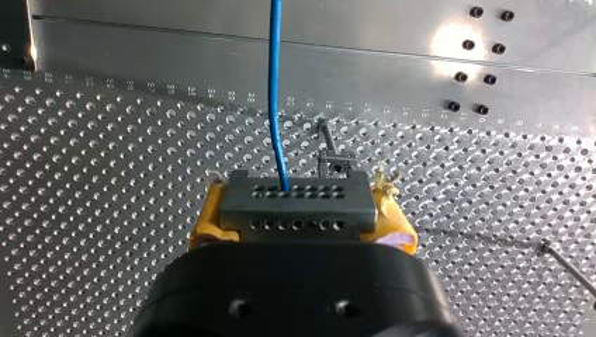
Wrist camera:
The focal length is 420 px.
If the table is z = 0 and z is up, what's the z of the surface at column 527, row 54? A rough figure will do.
Its height is 0 cm.
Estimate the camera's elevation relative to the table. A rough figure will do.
It's 43 cm up.
